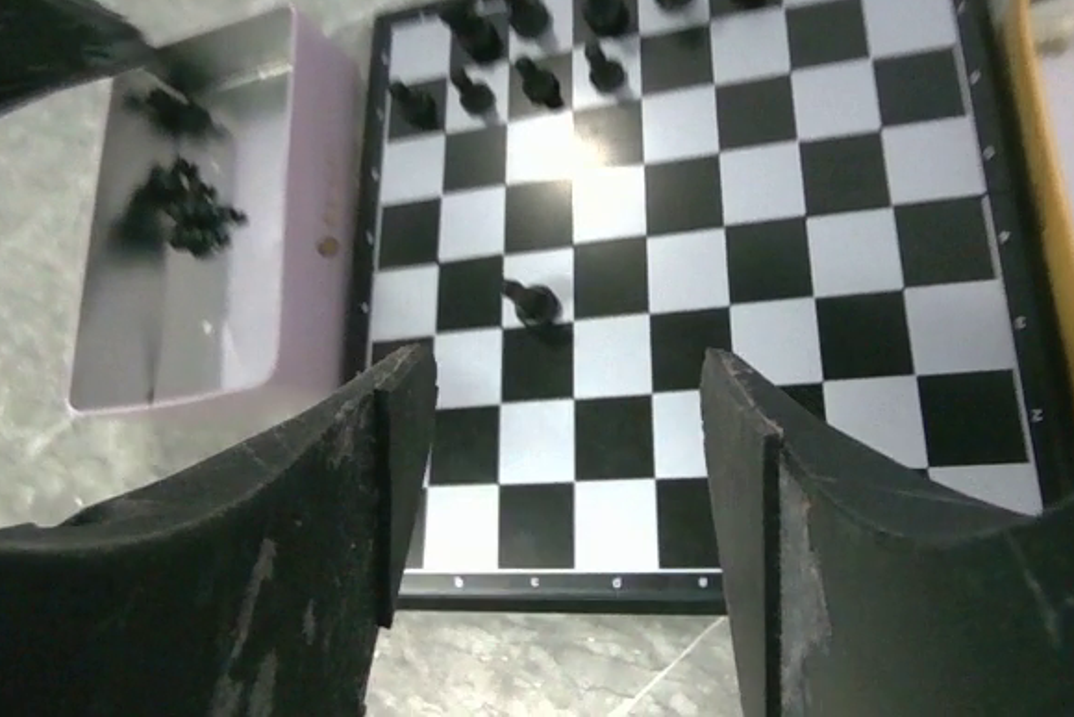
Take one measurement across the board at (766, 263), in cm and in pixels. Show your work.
Actual span ~ 27.4 cm
Edges: (353, 351), (1020, 209)
Apparent span = sqrt((1020 - 353)**2 + (351 - 209)**2) = 682 px
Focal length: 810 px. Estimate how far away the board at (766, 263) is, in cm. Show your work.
Distance = focal length * actual span / apparent span = 810 * 27.4 / 682 = 32.5 cm
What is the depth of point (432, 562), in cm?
31.4
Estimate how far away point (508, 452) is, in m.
0.318
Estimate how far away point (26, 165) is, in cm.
48.9
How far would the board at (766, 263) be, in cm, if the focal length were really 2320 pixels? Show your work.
Distance = focal length * actual span / apparent span = 2320 * 27.4 / 682 = 93.2 cm
